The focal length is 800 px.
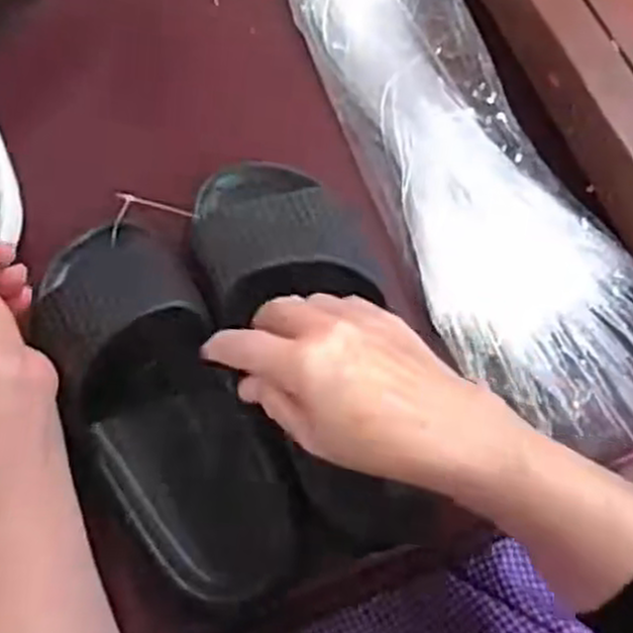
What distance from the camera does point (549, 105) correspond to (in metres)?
0.57

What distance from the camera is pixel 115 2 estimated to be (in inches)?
30.44

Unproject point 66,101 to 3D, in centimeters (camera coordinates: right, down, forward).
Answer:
(-23.2, -20.0, 76.1)

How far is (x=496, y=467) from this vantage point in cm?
37.4

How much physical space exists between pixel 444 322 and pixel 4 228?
0.31m

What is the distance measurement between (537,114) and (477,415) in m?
0.29

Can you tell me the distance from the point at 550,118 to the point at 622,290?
150mm

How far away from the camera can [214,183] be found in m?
0.56

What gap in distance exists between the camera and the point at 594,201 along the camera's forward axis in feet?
1.76

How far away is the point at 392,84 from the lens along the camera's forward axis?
0.58 metres

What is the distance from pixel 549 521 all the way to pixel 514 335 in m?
0.14

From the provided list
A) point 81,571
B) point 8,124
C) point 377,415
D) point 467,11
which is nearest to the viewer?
point 377,415

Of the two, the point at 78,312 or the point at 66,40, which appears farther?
the point at 66,40

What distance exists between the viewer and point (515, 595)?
2.110 feet

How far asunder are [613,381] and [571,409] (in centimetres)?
3.2

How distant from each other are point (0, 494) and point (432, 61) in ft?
1.35

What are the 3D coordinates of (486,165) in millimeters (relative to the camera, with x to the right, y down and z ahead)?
(118, -105, 545)

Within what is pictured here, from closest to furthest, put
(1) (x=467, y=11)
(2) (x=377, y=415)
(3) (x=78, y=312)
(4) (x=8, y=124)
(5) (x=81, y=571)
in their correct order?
1. (2) (x=377, y=415)
2. (5) (x=81, y=571)
3. (3) (x=78, y=312)
4. (1) (x=467, y=11)
5. (4) (x=8, y=124)

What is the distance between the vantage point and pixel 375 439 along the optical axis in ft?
1.21

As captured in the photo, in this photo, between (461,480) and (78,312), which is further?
(78,312)

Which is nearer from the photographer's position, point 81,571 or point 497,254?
point 81,571

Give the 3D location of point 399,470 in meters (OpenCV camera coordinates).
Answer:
(0.039, 0.073, 0.375)

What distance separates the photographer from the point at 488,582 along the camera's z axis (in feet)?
2.16
